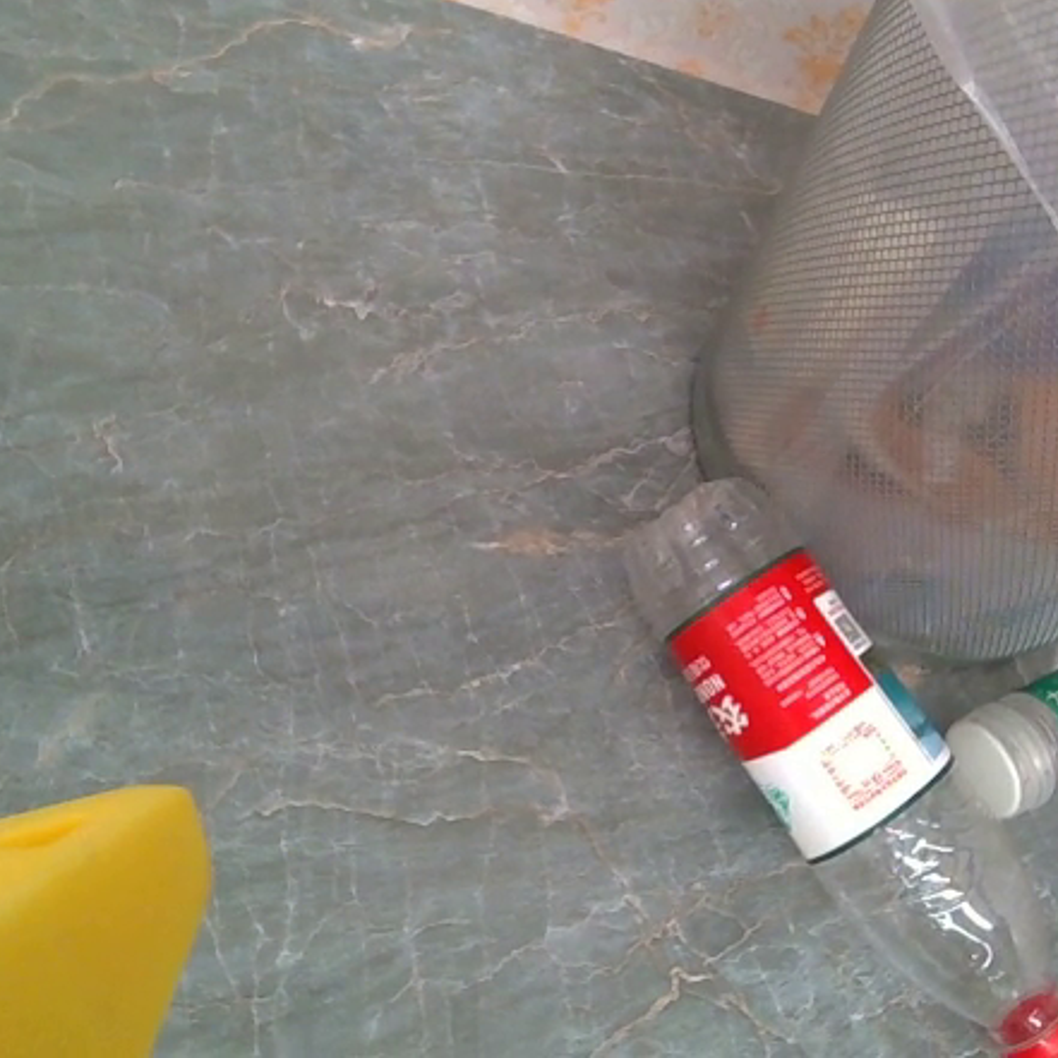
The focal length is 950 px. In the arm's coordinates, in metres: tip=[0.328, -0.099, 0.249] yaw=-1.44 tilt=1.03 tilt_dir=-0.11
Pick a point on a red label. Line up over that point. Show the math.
Red label: pixel (764, 660)
Where the gripper would land: (398, 967)
Offset right in the image: about 0.101 m
Offset up in the image: about 0.091 m
Image right, in the arm's axes = (cos(yaw), sin(yaw)) = (cos(-1.44), sin(-1.44)) = (0.130, -0.991)
Image up, in the arm's axes = (-sin(yaw), cos(yaw)) = (0.991, 0.130)
Move = offset right * image right + offset up * image up = 0.101 * (0.130, -0.991) + 0.091 * (0.991, 0.130) = (0.103, -0.088) m
New position = tip + move = (0.328, -0.099) + (0.103, -0.088) = (0.431, -0.187) m
Distance to move = sqrt(0.103^2 + (-0.088)^2) = 0.135 m
Lined up already (within 0.02 m)? 0.135 >= 0.02, so no
